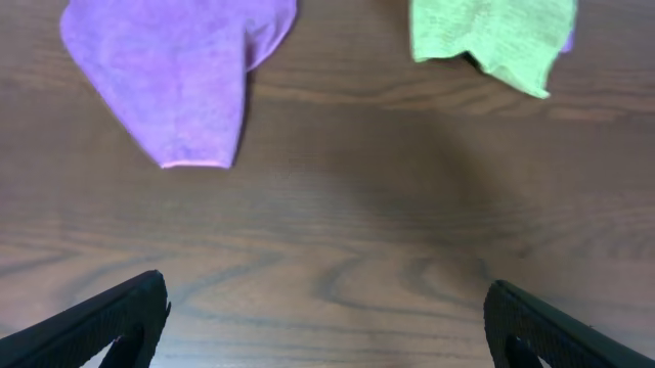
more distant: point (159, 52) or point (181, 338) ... point (159, 52)
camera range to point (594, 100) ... 17.5 inches
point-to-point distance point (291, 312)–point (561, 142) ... 15.2 inches
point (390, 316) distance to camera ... 12.8 inches
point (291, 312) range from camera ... 12.5 inches
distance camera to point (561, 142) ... 16.3 inches
